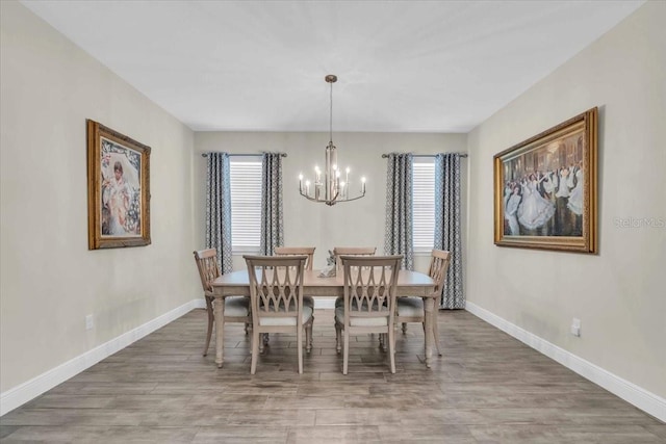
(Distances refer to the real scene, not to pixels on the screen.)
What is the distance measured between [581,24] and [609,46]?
1.04ft

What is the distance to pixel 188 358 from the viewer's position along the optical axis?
10.9 feet

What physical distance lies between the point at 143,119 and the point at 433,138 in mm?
4023

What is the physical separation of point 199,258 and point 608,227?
11.2ft

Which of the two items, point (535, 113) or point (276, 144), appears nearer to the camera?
point (535, 113)

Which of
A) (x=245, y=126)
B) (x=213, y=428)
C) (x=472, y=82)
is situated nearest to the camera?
(x=213, y=428)

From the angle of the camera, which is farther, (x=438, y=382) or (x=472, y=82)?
(x=472, y=82)

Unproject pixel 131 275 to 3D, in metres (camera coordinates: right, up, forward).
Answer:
(-2.14, -0.56, 3.75)

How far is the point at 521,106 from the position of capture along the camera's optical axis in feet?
12.9

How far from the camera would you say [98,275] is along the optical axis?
320cm

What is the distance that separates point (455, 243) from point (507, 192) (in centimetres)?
137

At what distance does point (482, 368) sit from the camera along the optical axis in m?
3.07

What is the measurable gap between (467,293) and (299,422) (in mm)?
3863

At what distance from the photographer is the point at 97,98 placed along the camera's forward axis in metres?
3.22

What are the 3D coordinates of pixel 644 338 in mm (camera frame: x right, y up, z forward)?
(2092, -782, 2367)

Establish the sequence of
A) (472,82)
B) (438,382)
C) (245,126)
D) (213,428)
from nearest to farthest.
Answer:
1. (213,428)
2. (438,382)
3. (472,82)
4. (245,126)

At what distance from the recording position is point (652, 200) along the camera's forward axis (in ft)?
7.64

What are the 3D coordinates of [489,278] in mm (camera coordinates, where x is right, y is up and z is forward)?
(2072, -743, 4664)

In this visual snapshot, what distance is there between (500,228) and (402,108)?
1.91 metres

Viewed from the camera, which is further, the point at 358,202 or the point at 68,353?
the point at 358,202

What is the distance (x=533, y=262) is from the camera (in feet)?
12.0

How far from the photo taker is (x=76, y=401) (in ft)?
8.09

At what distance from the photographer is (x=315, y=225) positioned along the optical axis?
18.0 ft
